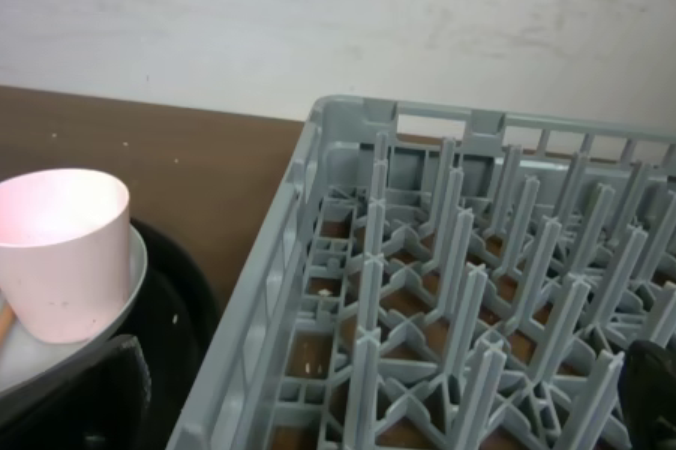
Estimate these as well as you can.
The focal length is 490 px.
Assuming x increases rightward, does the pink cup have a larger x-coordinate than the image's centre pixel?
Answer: no
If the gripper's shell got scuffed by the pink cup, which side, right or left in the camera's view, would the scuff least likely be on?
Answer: right
